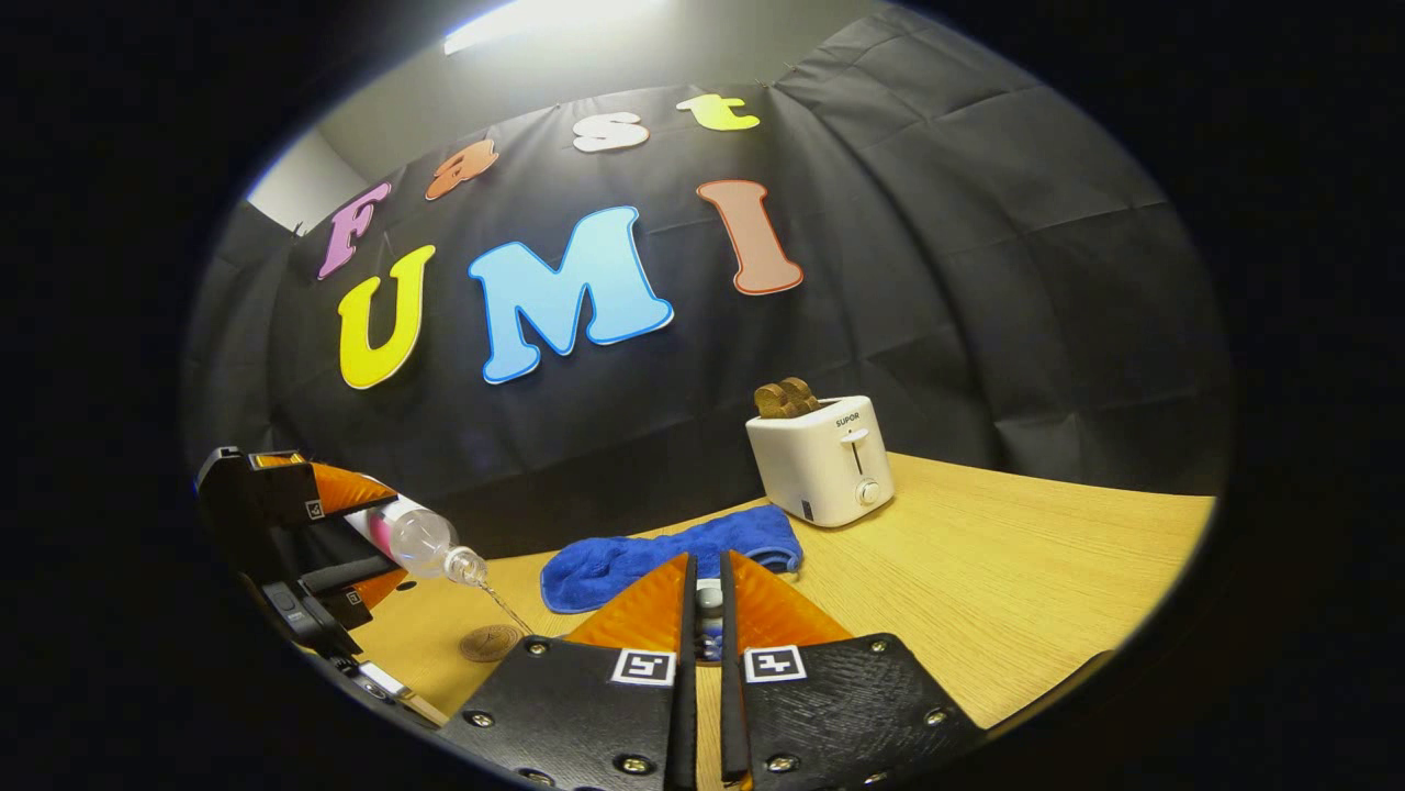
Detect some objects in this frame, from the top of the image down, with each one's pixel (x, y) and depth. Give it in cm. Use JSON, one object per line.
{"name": "blue letter", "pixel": [600, 258], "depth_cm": 57.5}
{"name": "orange letter", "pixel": [764, 268], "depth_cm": 63.3}
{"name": "white toaster", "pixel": [828, 466], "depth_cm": 36.8}
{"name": "blue towel", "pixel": [584, 575], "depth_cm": 36.2}

